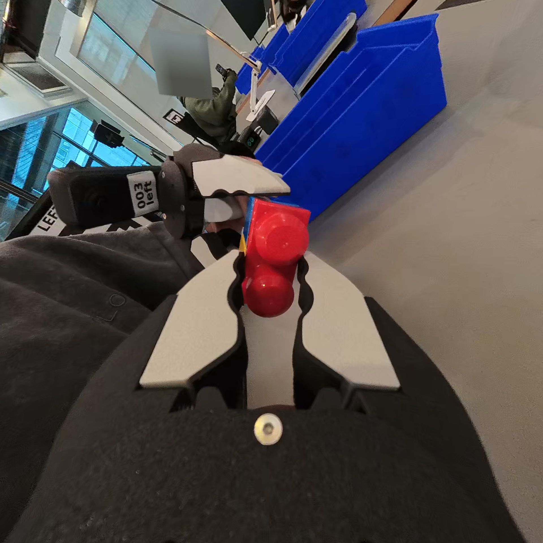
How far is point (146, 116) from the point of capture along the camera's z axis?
4309 mm

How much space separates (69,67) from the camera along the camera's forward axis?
3.564 metres

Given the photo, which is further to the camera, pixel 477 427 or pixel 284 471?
pixel 477 427

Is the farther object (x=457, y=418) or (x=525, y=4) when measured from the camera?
(x=525, y=4)

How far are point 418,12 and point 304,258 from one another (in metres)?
0.721

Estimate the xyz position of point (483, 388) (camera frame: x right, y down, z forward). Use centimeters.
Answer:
(14.9, 8.2, 16.1)

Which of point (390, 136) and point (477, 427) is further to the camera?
point (390, 136)

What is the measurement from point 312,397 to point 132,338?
0.226 meters

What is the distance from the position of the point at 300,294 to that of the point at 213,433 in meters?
0.064

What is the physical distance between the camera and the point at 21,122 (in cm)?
275.1

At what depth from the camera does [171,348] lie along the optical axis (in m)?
0.071

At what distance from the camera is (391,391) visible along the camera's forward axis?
0.200 feet

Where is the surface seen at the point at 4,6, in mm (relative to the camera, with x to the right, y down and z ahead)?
(-2522, -2503, 2151)

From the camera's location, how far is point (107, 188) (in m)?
0.184

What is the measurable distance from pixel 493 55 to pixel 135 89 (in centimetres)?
553.9

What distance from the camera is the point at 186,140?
4.586m

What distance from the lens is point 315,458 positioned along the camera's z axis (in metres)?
0.045

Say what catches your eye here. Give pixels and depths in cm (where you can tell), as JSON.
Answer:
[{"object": "large blue bin", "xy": [367, 132], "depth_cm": 30.9}, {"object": "dark grey garment", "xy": [73, 293], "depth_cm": 33.1}, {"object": "seated person", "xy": [214, 108]}]
